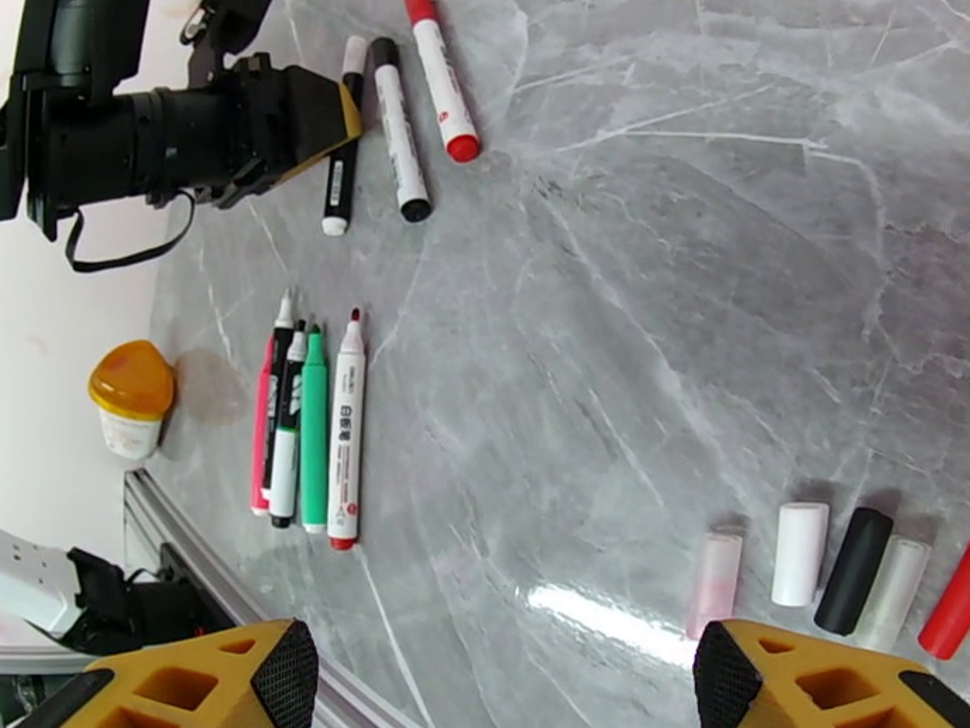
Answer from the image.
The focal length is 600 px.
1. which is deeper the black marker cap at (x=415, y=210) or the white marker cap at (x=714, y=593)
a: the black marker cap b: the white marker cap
a
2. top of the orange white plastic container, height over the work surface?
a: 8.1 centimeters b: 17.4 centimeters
a
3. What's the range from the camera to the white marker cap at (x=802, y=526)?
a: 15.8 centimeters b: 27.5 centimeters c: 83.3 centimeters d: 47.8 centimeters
a
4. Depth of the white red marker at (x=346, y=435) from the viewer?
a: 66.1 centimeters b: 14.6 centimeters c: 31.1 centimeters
c
